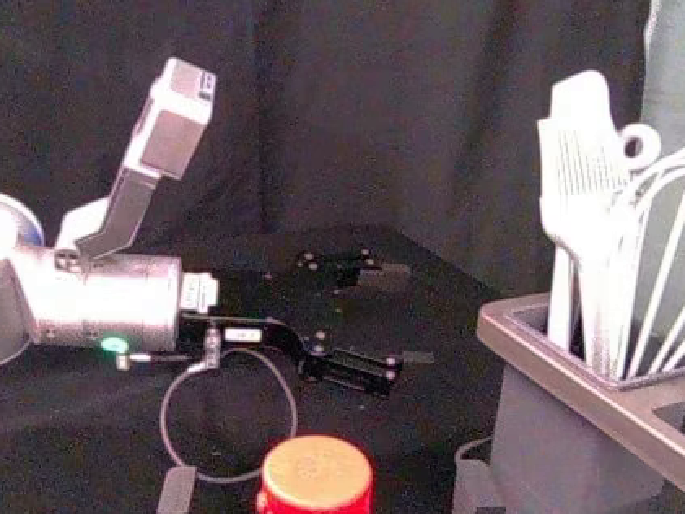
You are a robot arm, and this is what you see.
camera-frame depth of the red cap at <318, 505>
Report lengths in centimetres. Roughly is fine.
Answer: 15 centimetres
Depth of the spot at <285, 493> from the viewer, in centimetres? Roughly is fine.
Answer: 16 centimetres
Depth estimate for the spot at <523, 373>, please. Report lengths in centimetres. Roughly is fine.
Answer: 28 centimetres
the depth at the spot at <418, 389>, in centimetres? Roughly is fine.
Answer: 53 centimetres
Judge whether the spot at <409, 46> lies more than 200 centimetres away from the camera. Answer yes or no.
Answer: No
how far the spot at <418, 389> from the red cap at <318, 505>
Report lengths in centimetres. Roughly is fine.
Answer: 38 centimetres
